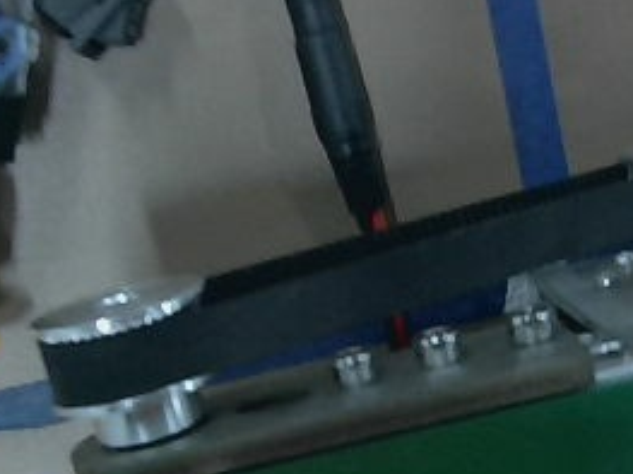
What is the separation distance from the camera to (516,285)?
0.637 feet

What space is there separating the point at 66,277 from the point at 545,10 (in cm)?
11.2

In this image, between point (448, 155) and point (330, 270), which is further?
point (448, 155)

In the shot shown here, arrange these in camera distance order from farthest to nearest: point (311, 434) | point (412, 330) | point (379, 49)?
point (379, 49) → point (412, 330) → point (311, 434)

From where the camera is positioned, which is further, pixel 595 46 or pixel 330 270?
pixel 595 46

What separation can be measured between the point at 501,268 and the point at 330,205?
60mm

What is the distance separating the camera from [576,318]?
18.1cm

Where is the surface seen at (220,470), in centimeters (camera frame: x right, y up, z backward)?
(-1.5, -3.5, -16.6)

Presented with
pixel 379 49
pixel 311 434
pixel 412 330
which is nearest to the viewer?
pixel 311 434

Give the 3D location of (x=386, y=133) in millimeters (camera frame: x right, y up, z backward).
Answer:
(14, 21, -232)

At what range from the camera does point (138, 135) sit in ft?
0.756

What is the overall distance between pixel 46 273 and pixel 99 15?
55 millimetres

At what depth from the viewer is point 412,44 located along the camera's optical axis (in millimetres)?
230

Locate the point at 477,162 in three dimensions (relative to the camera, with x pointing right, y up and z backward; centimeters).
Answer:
(3.3, 1.5, -23.3)

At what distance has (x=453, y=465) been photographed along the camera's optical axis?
0.553 feet

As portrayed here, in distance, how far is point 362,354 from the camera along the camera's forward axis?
175 mm

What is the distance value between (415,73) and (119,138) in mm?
61

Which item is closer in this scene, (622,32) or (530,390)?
(530,390)

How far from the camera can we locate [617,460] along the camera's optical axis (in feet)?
0.560

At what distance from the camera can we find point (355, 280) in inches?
6.84

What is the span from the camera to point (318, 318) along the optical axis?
0.562 ft
